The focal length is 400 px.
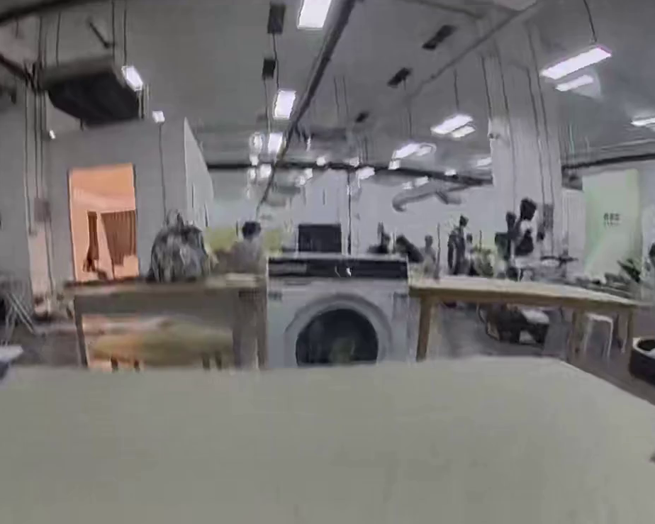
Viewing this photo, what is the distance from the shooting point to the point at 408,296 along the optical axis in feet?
5.55

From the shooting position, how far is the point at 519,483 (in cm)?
51.9

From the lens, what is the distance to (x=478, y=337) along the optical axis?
16.073 feet

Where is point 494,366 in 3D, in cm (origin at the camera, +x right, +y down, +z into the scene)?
(51.4, 27.4, 115.4)

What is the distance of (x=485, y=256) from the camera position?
6919 millimetres

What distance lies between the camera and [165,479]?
1.496 ft

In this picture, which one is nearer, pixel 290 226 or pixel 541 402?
pixel 541 402

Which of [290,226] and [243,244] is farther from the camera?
[290,226]

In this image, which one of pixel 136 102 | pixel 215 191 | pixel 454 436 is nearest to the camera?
pixel 454 436

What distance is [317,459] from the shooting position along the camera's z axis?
22.45 inches

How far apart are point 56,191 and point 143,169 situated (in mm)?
1532

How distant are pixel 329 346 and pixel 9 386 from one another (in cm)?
121.7

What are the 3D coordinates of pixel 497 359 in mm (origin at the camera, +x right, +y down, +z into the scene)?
(569, 275, 1255)

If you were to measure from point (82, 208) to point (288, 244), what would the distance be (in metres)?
4.12

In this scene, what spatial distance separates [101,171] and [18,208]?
5.271 feet

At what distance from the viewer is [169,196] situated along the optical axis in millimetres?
6153

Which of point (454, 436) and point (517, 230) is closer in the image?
point (454, 436)

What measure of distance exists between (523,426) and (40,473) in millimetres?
869

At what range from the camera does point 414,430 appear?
2.271 ft

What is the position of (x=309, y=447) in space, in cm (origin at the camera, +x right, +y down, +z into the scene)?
(-1.8, 29.4, 60.5)

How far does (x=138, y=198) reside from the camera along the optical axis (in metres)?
6.02

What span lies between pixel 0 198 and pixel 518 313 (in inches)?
280.24

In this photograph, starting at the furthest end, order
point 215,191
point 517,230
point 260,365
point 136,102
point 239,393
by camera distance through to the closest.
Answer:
point 215,191
point 136,102
point 517,230
point 260,365
point 239,393
